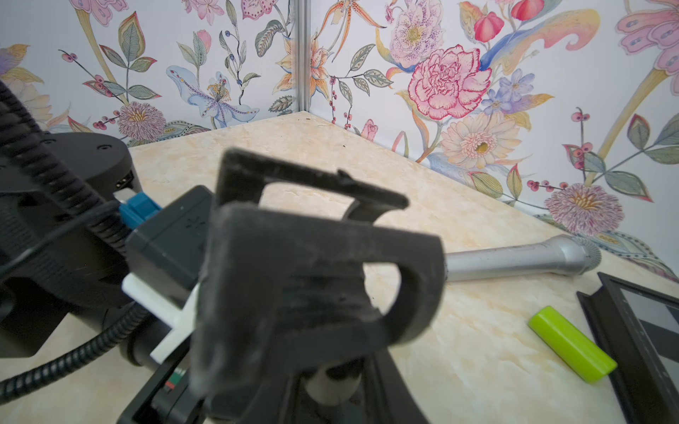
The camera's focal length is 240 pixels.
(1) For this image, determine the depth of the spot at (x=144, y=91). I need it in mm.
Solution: around 522 mm
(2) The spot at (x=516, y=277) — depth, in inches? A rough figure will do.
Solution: around 13 in
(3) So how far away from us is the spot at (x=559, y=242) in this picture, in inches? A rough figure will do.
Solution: around 12 in
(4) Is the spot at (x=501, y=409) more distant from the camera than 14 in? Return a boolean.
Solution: false
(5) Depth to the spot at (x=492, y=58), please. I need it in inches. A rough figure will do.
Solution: around 16 in
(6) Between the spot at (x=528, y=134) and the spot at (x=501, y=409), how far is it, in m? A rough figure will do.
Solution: around 0.40 m
